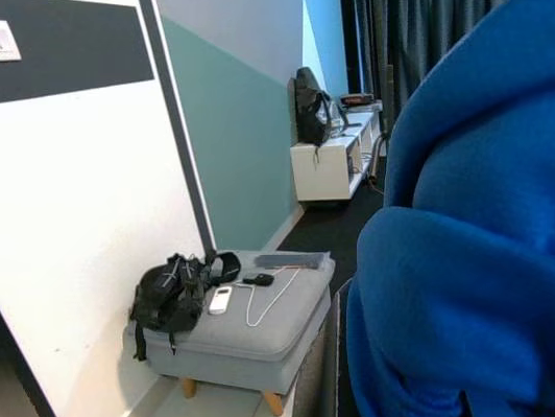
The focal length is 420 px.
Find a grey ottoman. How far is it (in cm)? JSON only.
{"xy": [223, 352], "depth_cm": 106.2}
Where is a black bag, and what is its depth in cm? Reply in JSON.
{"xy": [168, 305], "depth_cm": 105.3}
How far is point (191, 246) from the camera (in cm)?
138.9
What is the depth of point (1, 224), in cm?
83.8
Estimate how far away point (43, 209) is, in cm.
91.4
